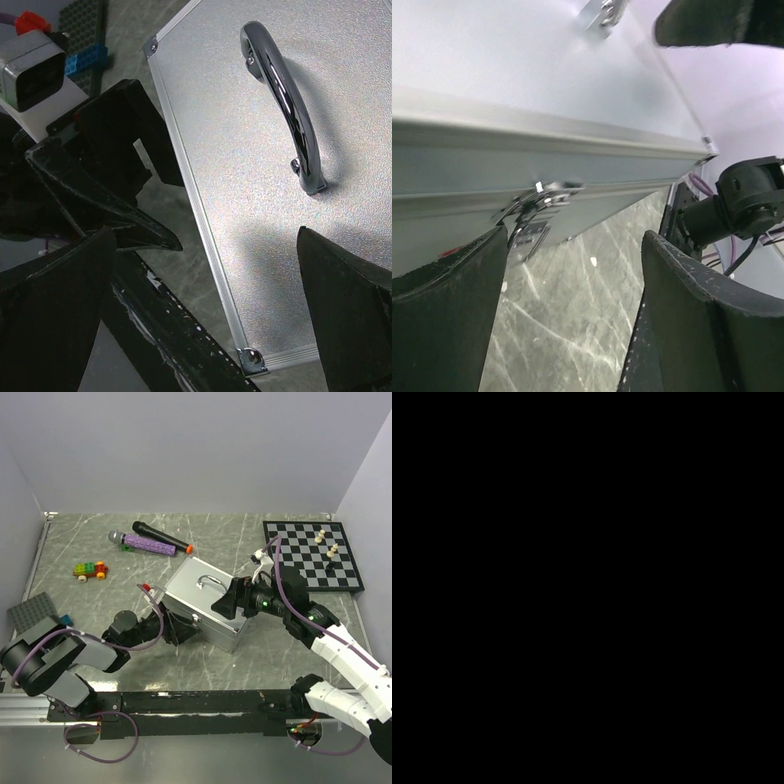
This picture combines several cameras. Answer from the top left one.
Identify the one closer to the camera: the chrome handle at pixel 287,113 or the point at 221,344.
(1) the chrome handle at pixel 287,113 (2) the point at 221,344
1
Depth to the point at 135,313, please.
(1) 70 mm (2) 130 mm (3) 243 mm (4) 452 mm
4
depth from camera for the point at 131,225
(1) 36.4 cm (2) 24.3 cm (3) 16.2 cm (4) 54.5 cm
2
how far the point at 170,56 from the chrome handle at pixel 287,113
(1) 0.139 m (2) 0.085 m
1
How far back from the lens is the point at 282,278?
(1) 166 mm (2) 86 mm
1
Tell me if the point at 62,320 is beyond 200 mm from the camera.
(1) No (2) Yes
1
